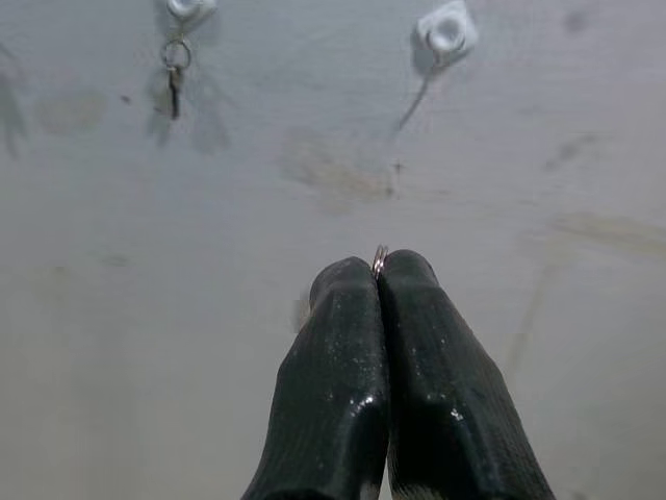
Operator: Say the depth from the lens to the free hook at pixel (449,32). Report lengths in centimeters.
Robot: It's roughly 36.4 centimeters from the lens.
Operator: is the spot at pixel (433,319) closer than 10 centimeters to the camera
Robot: Yes.
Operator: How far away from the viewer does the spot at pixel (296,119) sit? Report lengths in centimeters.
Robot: It's roughly 41.0 centimeters from the lens.
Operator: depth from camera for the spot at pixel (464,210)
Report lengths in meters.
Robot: Roughly 0.419 meters.
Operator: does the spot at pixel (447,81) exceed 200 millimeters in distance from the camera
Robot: Yes.
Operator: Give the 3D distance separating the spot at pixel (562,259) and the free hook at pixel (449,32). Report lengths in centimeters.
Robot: 24.6 centimeters or so.
